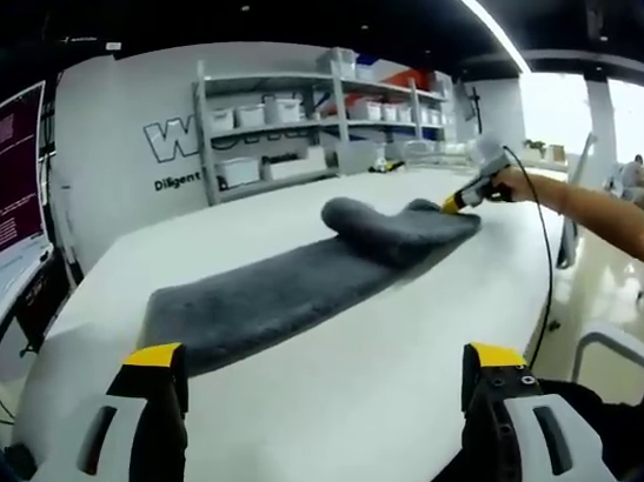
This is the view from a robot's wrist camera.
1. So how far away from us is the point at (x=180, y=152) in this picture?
2.26 metres.
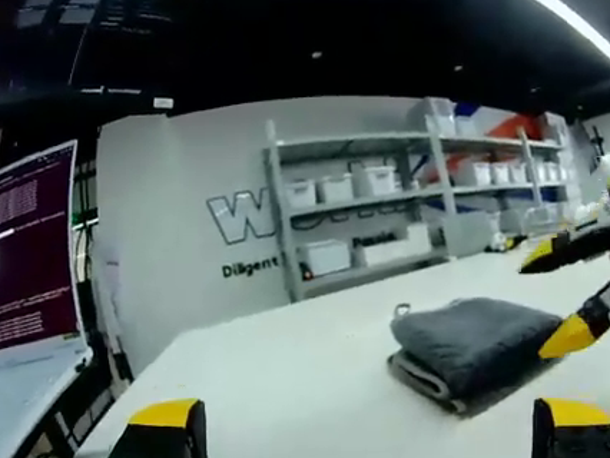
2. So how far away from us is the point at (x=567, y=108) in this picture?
3.54 metres.
